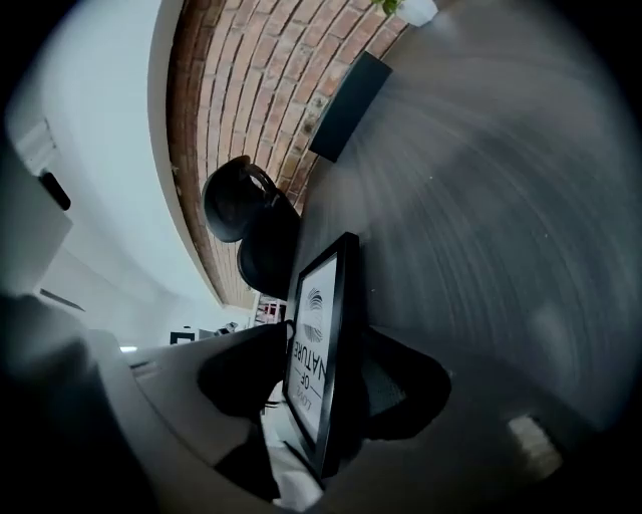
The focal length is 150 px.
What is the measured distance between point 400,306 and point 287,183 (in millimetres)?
684

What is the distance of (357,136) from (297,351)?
346 millimetres

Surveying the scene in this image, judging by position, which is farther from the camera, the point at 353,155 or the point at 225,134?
the point at 225,134

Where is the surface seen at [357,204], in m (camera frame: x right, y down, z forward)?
(0.043, -0.056, 0.173)

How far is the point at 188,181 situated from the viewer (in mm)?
604

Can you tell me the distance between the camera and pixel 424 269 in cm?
7.7

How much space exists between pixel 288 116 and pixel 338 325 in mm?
613

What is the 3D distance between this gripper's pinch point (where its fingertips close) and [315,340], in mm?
29

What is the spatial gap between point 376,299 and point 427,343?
4.6 centimetres

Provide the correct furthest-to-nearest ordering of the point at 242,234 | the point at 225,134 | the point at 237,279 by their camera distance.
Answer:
the point at 237,279, the point at 225,134, the point at 242,234

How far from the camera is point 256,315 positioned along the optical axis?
1501 mm

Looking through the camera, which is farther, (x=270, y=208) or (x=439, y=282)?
(x=270, y=208)

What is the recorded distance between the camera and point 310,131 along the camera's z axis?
0.454 metres

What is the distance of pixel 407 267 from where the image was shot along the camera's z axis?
0.292 ft

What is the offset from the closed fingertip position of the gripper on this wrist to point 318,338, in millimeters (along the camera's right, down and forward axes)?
(5, 21, 13)

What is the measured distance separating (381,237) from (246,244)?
29.1cm

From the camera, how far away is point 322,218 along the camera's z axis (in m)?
0.277

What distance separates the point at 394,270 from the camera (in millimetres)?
98

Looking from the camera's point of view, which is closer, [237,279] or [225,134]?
[225,134]

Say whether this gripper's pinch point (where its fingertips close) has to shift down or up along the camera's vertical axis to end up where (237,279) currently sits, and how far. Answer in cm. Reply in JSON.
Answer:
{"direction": "down", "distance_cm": 28.1}

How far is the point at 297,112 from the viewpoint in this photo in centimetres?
40.2

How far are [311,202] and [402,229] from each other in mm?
346

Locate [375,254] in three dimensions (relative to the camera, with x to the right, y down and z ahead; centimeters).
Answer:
(4.5, 0.2, 12.1)

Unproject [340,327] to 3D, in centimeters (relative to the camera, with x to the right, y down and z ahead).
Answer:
(1.4, 5.3, 10.0)

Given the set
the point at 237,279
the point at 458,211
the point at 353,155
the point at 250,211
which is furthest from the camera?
the point at 237,279

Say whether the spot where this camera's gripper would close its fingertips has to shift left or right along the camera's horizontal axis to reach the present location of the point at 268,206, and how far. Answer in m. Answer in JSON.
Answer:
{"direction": "left", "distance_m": 0.143}

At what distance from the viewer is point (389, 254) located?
0.107 metres
